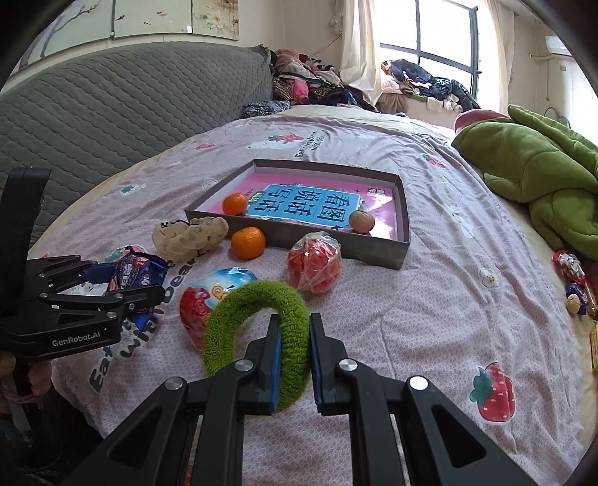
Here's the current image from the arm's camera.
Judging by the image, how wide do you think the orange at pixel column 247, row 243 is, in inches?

around 1.6 inches

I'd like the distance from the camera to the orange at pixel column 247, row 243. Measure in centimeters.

around 25.2 centimeters

